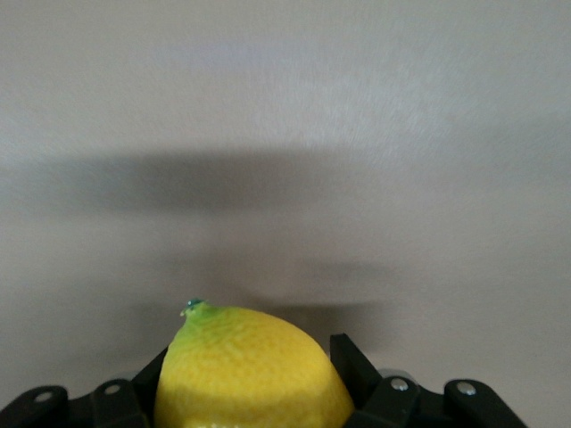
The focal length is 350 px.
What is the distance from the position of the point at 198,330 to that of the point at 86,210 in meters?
0.09

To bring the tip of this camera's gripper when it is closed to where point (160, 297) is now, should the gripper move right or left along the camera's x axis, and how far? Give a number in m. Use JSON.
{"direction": "left", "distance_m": 0.054}

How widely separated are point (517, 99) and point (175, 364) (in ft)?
0.59

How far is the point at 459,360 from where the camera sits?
0.589 feet

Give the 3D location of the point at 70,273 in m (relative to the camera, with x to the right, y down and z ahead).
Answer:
(-0.109, 0.029, 0.171)

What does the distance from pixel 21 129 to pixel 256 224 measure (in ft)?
0.38

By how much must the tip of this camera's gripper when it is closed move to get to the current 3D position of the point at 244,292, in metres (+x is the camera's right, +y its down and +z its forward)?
(-0.011, -0.021, 0.009)

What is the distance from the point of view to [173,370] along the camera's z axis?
111 millimetres

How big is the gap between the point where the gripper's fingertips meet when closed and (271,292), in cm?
2.3

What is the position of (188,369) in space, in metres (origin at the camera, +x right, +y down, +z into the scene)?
(-0.032, 0.049, 0.109)

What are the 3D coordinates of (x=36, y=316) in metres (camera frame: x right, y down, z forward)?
(-0.129, 0.052, 0.176)

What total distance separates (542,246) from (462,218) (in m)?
0.04

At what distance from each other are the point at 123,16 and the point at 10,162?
0.284ft

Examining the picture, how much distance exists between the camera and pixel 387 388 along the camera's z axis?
0.10 meters

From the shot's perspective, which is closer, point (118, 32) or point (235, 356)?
point (235, 356)

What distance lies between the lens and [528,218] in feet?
0.54

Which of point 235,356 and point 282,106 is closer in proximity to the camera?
point 235,356

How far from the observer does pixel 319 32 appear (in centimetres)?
15.1

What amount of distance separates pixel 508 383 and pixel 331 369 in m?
0.12

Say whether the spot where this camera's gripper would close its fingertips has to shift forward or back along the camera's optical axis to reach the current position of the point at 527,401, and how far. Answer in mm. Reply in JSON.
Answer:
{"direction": "forward", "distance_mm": 20}

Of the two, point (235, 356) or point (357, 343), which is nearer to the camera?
point (235, 356)

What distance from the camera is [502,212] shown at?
0.541 ft

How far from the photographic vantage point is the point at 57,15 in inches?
5.89

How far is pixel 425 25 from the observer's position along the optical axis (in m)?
0.15

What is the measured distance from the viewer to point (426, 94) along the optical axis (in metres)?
0.15

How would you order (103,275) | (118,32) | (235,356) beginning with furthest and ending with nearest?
(103,275) > (118,32) > (235,356)

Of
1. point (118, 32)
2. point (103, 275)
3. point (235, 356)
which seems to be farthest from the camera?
point (103, 275)
